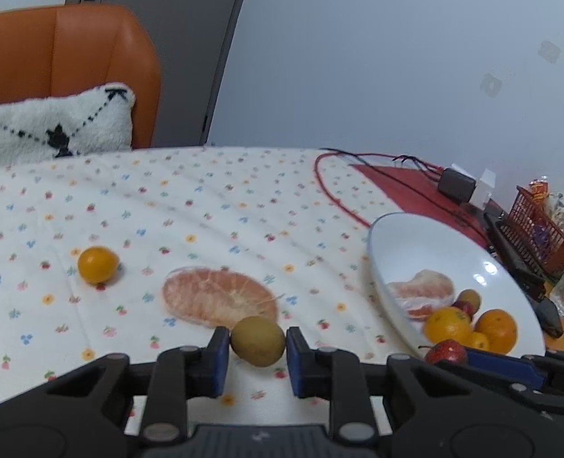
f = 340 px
* **larger camera distance point (172, 293) or point (315, 2):** Point (315, 2).
* **lens-to-point (273, 285) distance:** 9.5 inches.
* **camera-to-point (313, 90) distance:** 47.3 inches.
* **point (202, 289) depth:** 7.7 inches.
* **point (157, 406) depth:** 2.6 inches.
* **point (460, 393) distance from viewpoint:** 2.9 inches.
